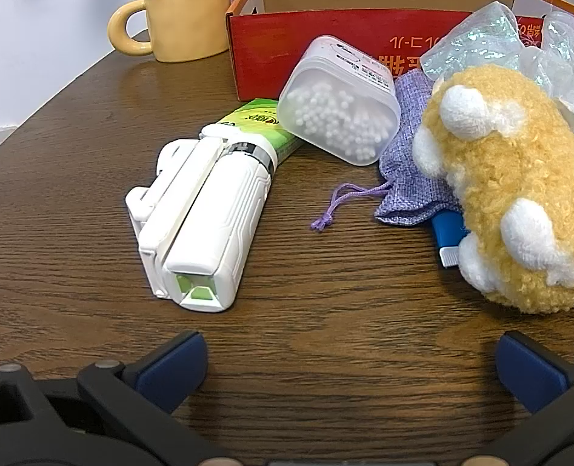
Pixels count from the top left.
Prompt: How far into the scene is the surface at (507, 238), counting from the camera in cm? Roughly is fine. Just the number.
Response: 13

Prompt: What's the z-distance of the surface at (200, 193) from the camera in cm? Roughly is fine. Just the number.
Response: 19

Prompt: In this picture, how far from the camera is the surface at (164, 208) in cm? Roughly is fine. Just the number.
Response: 18

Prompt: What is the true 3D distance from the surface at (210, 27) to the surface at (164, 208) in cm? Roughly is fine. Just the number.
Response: 32

